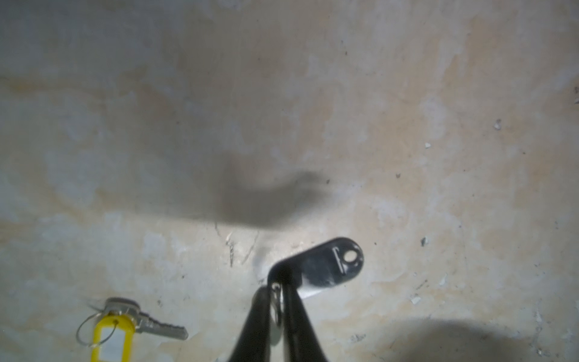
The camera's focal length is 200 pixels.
**Question:** Would the yellow tag be close enough for the gripper if its fingertips can move just 5.5 cm?
**Answer:** No.

**Question:** How far should the yellow tag near (115, 348) move left/right, up/down and forward/back, in the camera's frame, to reach where the silver key near (117, 306) is? Report lengths in centimeters.
**Answer:** Right: 0.7 cm, up: 3.0 cm and back: 0.7 cm.

